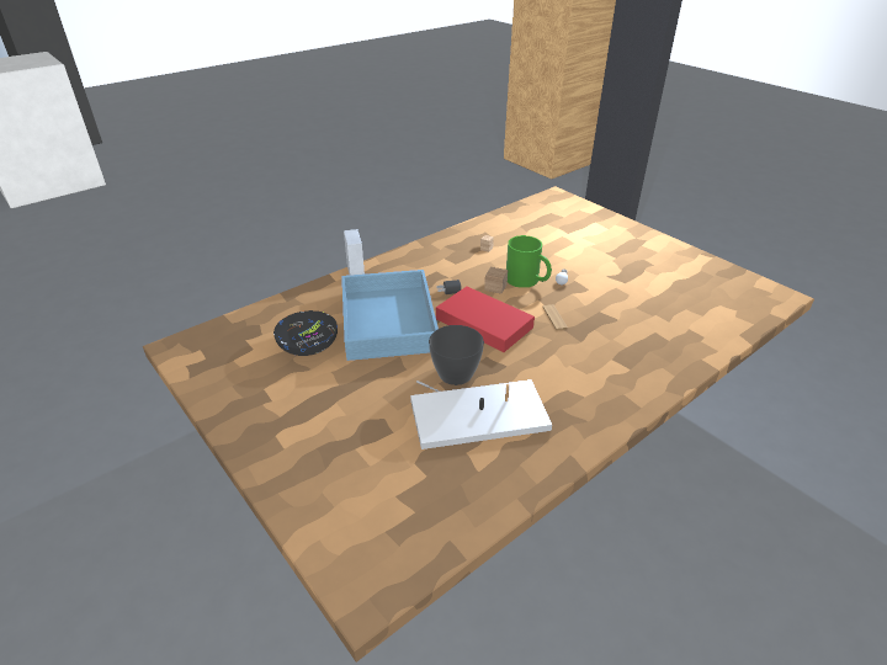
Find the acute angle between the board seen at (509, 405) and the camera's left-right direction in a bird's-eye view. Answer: Roughly 11°.
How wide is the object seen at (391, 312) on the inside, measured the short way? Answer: Roughly 6.2 in.
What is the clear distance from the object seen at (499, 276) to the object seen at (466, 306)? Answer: Roughly 1.8 in.
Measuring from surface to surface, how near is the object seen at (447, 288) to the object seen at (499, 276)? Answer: Roughly 2.0 in.
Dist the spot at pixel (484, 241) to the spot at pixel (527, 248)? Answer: Roughly 5.1 in.
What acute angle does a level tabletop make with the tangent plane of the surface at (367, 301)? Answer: Roughly 0°.
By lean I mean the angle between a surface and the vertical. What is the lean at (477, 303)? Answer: Roughly 90°.
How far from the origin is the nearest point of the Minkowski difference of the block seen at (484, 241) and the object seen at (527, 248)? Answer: Roughly 3.7 in.
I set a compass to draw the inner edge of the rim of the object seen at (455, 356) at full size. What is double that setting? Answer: Roughly 3.6 in.
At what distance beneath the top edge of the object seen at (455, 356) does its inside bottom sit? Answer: Roughly 2.8 in.
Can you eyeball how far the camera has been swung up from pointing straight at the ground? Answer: Roughly 53°.
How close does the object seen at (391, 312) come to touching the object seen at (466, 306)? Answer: Roughly 0.3 in.
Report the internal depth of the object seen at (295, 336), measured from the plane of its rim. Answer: Roughly 1.3 in.
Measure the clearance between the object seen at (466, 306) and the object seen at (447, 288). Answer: Roughly 0.5 in.
